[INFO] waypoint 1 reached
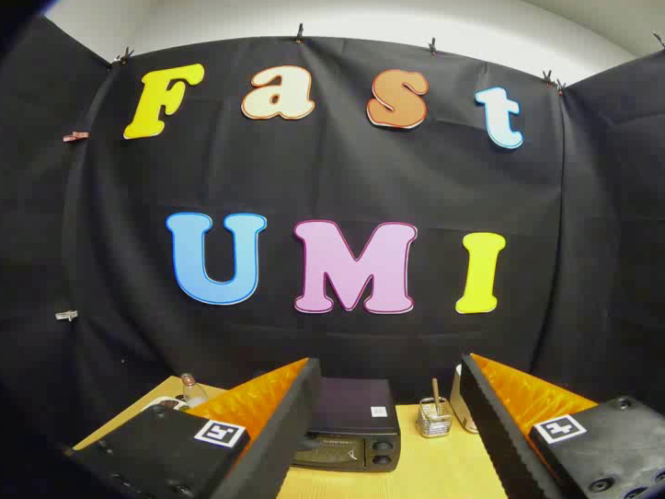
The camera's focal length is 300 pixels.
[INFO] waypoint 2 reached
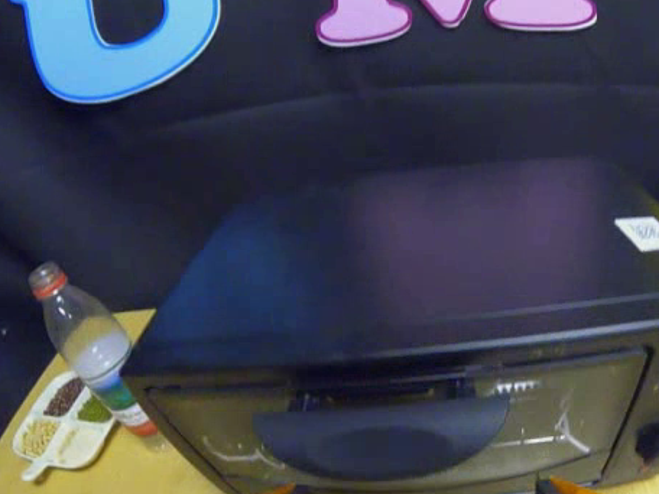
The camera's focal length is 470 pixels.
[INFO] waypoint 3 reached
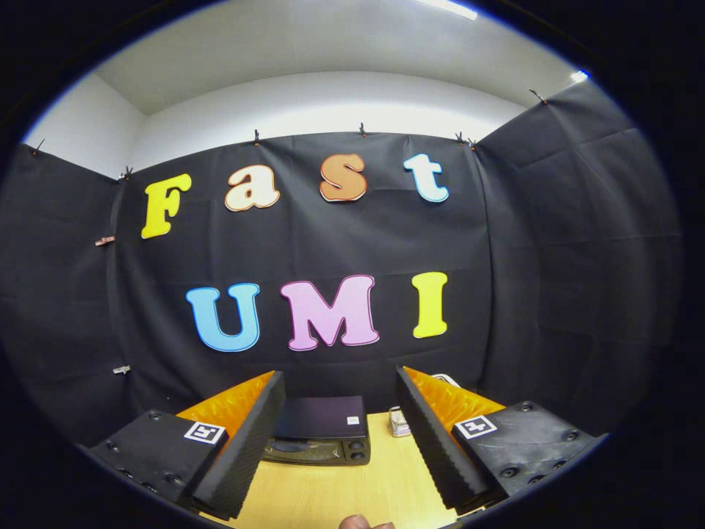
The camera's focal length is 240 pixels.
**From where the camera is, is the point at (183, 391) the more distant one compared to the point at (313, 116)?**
No.

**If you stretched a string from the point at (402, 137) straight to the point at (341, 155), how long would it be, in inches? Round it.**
16 inches.

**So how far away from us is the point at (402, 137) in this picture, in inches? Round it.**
44 inches.

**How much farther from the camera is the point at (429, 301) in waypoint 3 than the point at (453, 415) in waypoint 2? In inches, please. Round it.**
30 inches.

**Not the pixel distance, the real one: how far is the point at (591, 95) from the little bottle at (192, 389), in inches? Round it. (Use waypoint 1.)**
70 inches.

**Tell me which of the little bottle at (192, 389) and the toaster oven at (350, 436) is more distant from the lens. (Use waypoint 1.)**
The little bottle.

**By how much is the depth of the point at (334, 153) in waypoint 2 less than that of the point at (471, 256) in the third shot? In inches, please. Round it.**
16 inches.

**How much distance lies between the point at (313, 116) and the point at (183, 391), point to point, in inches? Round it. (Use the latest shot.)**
71 inches.

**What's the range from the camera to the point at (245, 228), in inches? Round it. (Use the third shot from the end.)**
34 inches.

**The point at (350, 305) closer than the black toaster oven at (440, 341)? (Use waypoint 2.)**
No.

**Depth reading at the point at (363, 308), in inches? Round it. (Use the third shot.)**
36 inches.

